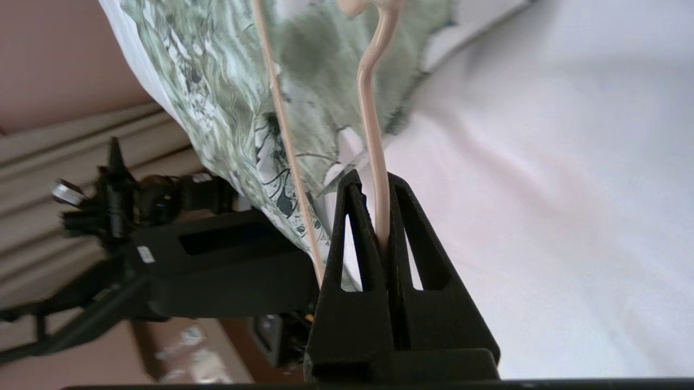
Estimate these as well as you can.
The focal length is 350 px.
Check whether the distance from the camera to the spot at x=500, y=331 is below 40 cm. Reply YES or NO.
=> YES
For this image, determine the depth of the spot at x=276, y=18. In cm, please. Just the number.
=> 20.5
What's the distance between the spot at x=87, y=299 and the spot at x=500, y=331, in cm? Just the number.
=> 52.1
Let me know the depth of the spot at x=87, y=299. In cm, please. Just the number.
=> 46.8
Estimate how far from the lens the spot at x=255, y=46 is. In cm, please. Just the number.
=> 25.3
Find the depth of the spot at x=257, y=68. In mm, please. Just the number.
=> 275
